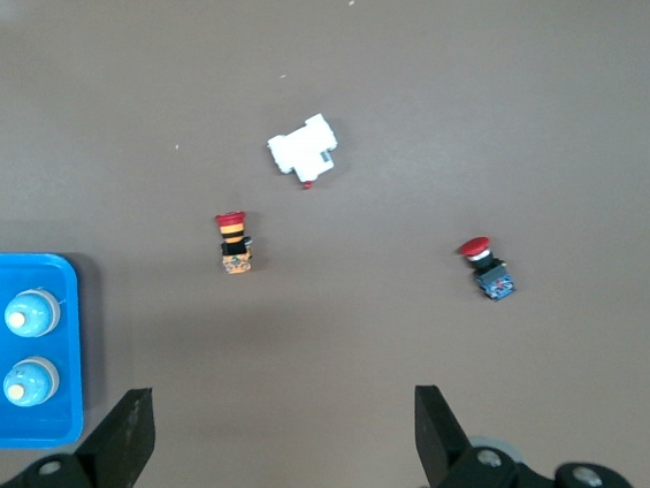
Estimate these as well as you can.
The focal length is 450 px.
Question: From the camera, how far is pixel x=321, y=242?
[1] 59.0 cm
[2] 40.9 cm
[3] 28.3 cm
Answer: [1]

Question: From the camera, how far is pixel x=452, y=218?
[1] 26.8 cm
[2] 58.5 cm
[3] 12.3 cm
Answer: [2]

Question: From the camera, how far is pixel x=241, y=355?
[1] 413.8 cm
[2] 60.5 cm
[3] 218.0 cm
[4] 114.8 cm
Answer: [2]

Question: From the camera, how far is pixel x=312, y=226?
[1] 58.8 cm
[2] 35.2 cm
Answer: [1]

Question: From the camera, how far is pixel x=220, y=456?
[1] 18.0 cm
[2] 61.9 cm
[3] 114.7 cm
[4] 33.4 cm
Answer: [2]

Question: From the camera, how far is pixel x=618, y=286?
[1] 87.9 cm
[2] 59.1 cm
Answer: [2]

